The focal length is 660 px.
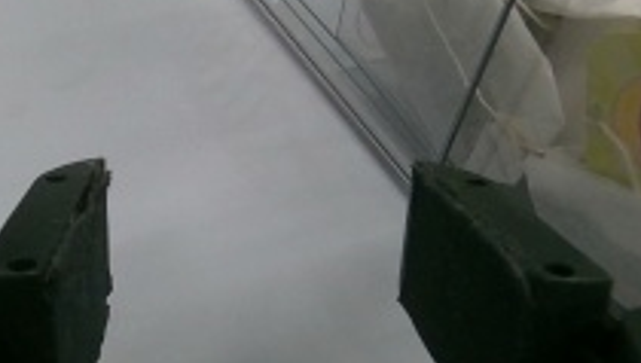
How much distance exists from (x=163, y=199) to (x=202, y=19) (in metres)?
0.072

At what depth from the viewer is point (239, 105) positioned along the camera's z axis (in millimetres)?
176

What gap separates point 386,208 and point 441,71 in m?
0.034

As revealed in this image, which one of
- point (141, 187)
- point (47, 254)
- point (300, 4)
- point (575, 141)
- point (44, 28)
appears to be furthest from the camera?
point (300, 4)

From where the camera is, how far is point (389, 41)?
0.162 meters

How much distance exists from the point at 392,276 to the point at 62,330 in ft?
0.301

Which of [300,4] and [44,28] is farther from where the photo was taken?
[300,4]

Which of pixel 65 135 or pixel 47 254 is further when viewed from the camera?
pixel 65 135

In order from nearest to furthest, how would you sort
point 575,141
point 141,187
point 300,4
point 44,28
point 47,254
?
point 47,254
point 575,141
point 141,187
point 44,28
point 300,4

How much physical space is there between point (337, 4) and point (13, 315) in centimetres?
17.0

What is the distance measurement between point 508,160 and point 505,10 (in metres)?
0.033

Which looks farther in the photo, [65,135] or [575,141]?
[65,135]

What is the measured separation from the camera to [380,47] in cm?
16.5

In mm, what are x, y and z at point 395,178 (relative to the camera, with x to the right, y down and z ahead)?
(17, -1, 168)

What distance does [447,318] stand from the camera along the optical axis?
0.294 ft

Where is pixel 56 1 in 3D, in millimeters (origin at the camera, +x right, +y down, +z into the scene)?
(-82, -56, 194)

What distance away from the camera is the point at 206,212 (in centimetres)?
15.0

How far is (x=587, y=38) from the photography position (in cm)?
12.4

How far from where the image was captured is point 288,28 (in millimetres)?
200

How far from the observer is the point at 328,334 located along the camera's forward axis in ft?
0.445

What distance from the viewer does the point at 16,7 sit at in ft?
0.622

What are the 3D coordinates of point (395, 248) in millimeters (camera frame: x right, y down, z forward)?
(16, 15, 153)

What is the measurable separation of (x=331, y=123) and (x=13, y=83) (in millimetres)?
86
